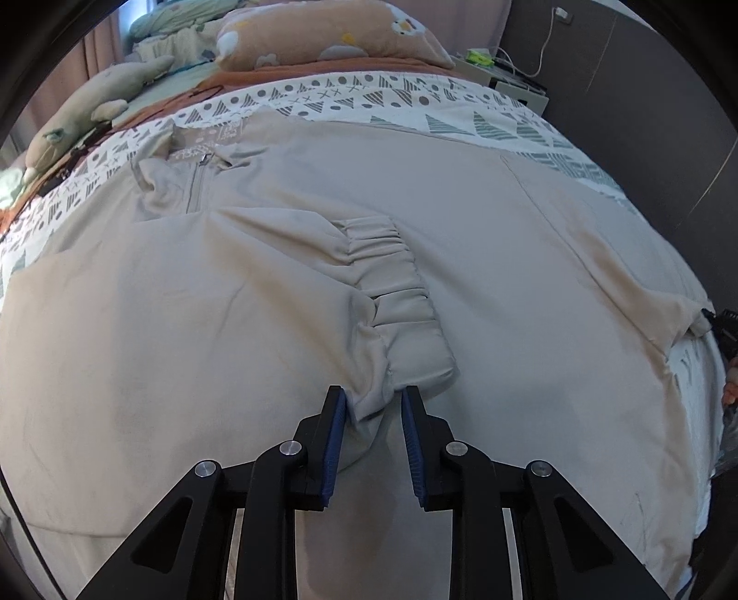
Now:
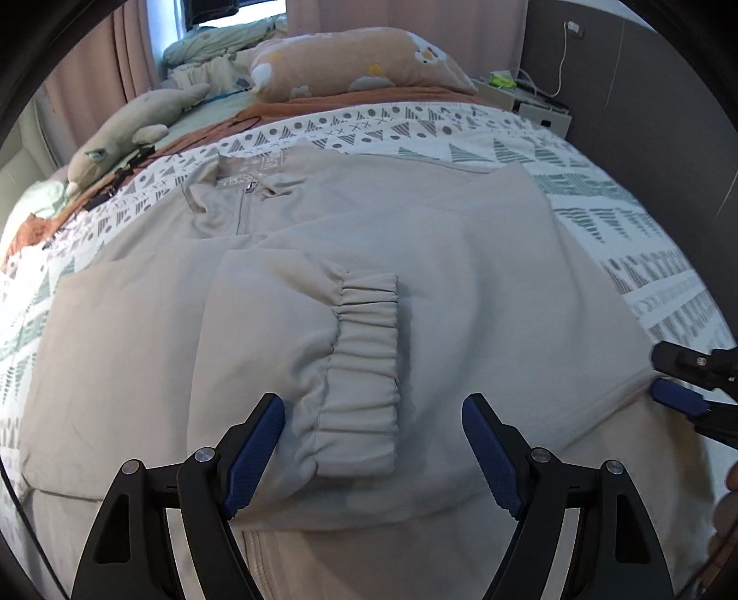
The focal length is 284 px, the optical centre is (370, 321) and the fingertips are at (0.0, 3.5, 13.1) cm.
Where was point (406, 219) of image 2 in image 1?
[379, 191]
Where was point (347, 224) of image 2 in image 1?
[311, 197]
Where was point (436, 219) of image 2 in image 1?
[415, 193]
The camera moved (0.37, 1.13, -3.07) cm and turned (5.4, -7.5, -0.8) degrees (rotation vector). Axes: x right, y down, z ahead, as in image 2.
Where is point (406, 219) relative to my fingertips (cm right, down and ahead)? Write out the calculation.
In image 1: (379, 191)
Lens distortion: too large to triangulate
Estimated depth ≈ 23.0 cm
Right of the camera ≈ 3.0 cm
Down from the camera ≈ -8.7 cm
From the fingertips = (right, down, depth) - fingertips = (3.0, -8.7, 23.0) - (0.0, 3.5, 13.1) = (3.0, -12.2, 9.9) cm
Is that point where the fingertips would close? no
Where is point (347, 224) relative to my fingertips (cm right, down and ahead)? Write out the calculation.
In image 1: (311, 197)
Lens distortion: small
Corrected for the turn = (311, 197) rotated by (-5.4, 7.5, 0.8) degrees = (352, 229)
Shift in x = 352 - 347 = 5 px, too small to triangulate
Estimated depth ≈ 23.6 cm
Right of the camera ≈ -2.0 cm
Down from the camera ≈ -8.4 cm
From the fingertips = (right, down, depth) - fingertips = (-2.0, -8.4, 23.6) - (0.0, 3.5, 13.1) = (-2.0, -11.9, 10.5) cm
Is that point where the fingertips would close? no
